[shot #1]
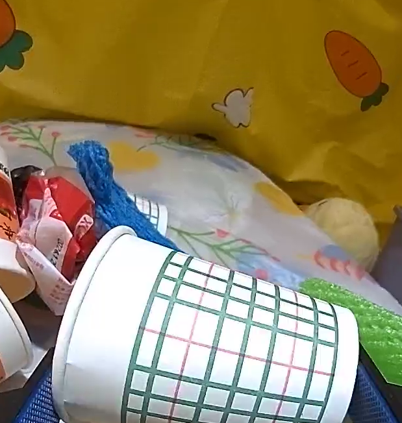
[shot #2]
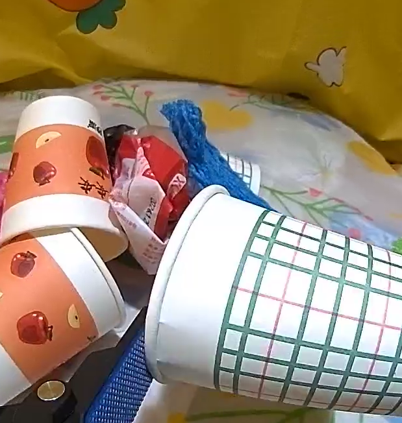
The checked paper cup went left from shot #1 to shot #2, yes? No
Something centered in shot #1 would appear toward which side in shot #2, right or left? Right
